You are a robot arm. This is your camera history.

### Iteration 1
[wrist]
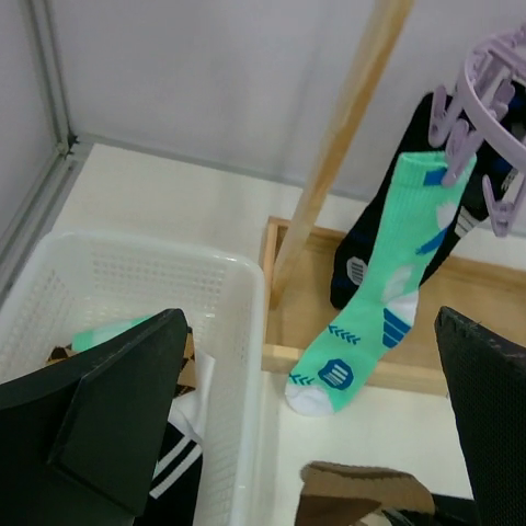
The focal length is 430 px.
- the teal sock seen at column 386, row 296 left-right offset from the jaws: 0.09 m right
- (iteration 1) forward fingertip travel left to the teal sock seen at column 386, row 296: 0.21 m
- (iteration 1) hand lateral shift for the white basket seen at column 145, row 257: 0.20 m left

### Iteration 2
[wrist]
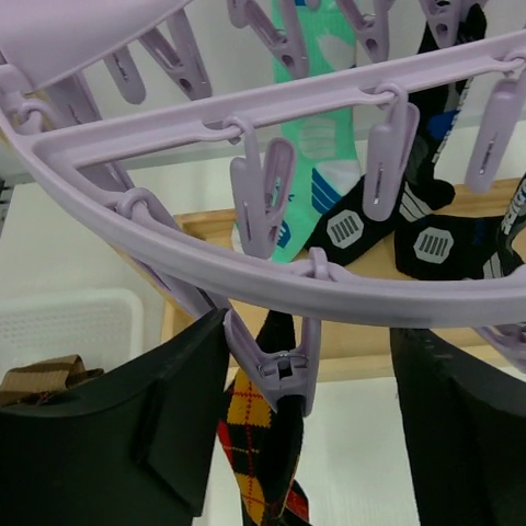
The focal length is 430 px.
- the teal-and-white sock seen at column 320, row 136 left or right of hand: right
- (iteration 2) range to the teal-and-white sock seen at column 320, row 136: 0.46 m
